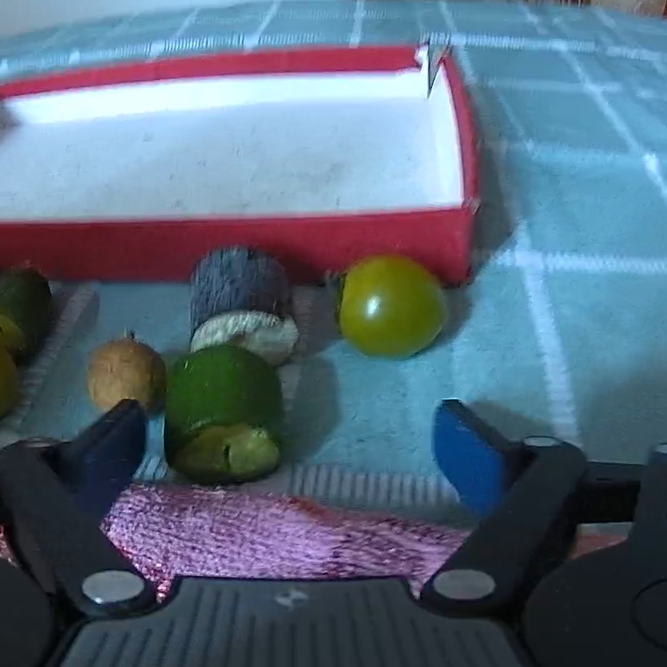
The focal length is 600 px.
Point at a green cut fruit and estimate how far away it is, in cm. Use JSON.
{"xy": [224, 415], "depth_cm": 14.8}
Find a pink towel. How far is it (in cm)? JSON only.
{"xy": [295, 527], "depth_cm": 12.8}
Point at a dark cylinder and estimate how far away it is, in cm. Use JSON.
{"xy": [243, 303], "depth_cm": 17.4}
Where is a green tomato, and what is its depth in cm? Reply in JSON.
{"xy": [391, 306], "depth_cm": 17.8}
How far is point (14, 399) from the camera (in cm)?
18.1
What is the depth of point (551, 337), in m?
0.192
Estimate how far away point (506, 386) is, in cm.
17.7
